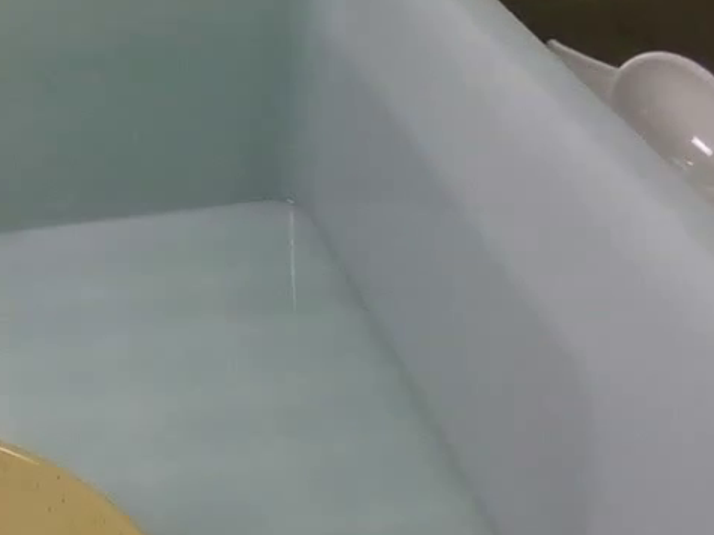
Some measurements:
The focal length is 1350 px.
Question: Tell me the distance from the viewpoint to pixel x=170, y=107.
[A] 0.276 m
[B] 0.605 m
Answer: [B]

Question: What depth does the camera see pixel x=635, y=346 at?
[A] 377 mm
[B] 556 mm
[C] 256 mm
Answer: [A]

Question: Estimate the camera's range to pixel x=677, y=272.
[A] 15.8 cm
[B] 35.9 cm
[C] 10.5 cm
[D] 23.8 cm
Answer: [B]

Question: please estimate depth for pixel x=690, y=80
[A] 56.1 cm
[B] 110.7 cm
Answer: [A]

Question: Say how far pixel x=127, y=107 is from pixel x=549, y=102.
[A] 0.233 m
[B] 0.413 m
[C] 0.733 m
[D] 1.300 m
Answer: [A]

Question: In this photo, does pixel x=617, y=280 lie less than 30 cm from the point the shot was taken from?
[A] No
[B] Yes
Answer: [A]

